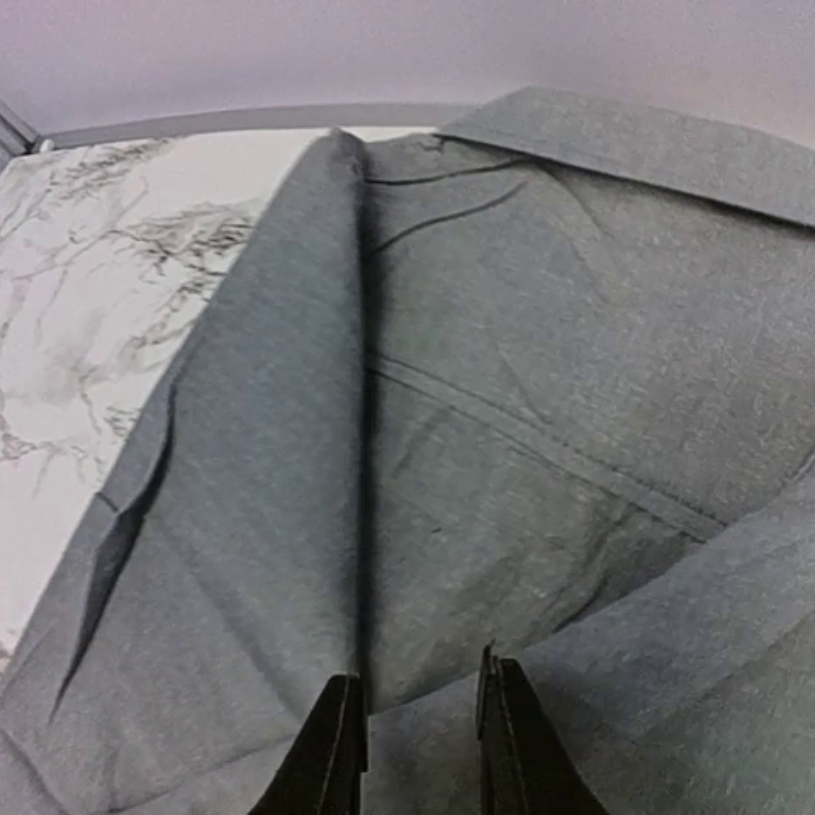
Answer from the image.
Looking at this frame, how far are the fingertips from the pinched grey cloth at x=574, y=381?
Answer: about 3.4 inches
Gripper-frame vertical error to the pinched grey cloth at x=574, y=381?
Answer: up: 1.2 inches
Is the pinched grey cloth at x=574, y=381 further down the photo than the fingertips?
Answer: no
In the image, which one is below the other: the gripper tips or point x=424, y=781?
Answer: point x=424, y=781
